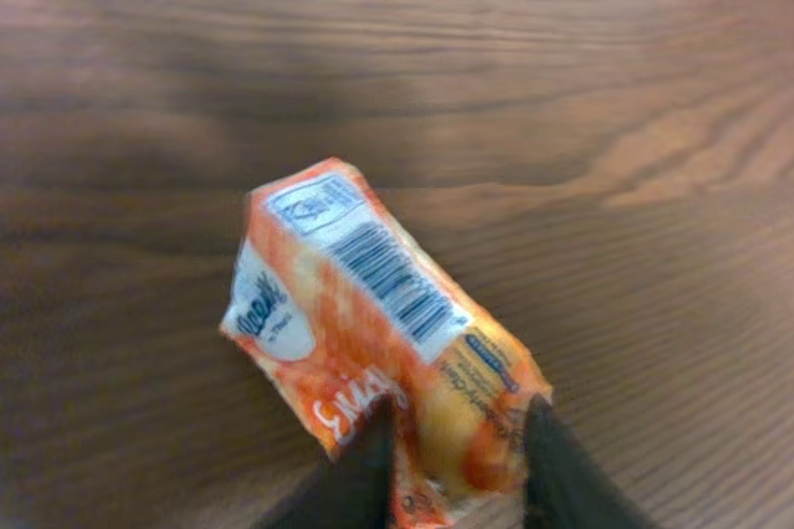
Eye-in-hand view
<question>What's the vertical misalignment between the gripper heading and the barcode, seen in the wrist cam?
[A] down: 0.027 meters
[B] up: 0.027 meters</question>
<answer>[B] up: 0.027 meters</answer>
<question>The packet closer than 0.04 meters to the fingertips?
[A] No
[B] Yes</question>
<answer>[B] Yes</answer>
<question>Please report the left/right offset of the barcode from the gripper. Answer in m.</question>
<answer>Left: 0.006 meters</answer>
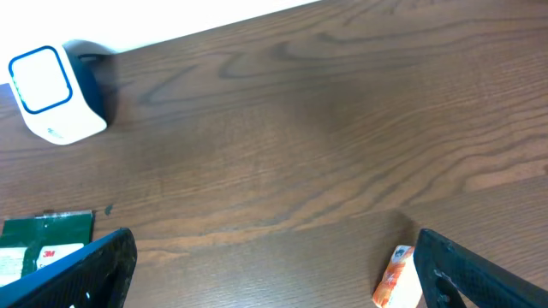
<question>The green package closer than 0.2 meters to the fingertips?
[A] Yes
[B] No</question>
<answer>[B] No</answer>
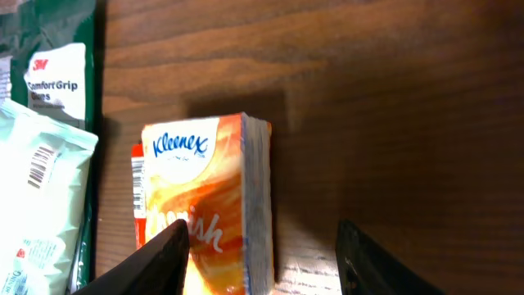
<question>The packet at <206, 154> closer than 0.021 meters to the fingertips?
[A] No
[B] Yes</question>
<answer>[A] No</answer>
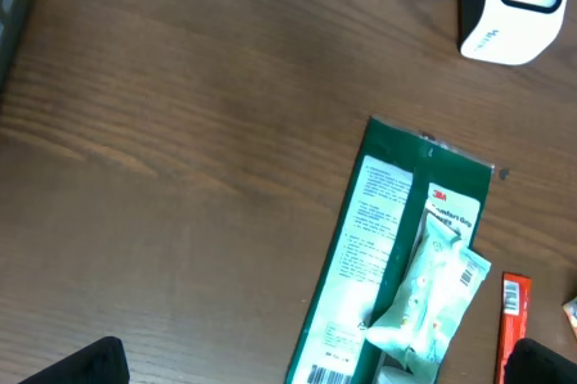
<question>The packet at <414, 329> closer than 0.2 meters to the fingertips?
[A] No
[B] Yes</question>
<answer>[A] No</answer>
